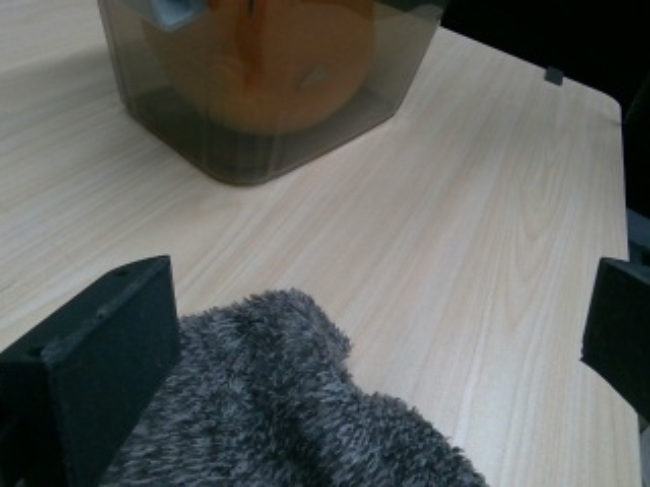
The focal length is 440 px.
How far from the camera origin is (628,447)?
196 mm

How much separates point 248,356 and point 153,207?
0.113 meters

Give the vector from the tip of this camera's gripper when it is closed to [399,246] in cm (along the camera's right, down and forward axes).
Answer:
(3.0, -0.6, 14.7)

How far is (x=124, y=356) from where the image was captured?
0.076 m

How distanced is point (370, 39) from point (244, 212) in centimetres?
12.8

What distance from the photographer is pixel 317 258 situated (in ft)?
0.789

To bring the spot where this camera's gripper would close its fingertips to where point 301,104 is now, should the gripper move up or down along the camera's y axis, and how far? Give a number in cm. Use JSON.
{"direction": "up", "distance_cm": 8.7}

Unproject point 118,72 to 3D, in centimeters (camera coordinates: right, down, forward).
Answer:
(-12.6, -10.5, 27.4)

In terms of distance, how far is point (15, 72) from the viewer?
307 millimetres

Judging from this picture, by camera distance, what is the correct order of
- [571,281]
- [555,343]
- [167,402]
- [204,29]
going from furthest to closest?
[571,281], [555,343], [204,29], [167,402]

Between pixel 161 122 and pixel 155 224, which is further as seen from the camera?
pixel 161 122

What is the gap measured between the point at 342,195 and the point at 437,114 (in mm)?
161

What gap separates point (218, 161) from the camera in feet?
0.847

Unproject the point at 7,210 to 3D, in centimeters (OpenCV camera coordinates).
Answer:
(-15.7, -1.7, 22.3)

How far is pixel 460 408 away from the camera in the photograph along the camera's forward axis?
7.62 inches

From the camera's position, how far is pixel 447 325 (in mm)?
226

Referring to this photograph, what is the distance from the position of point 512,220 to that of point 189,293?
8.59 inches

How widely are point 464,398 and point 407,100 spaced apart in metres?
0.283

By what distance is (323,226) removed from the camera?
26.0cm

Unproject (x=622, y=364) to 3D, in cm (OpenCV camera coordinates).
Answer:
(5.1, 2.1, 7.3)

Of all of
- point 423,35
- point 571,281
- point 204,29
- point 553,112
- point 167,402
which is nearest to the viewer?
point 167,402

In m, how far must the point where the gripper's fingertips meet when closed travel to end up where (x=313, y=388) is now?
0.051

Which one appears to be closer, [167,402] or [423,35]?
[167,402]

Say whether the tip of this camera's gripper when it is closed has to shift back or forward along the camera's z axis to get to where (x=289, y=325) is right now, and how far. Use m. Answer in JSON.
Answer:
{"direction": "forward", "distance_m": 0.055}

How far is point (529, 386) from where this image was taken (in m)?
0.209

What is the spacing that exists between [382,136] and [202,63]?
163 mm

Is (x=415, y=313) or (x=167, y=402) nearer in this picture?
(x=167, y=402)
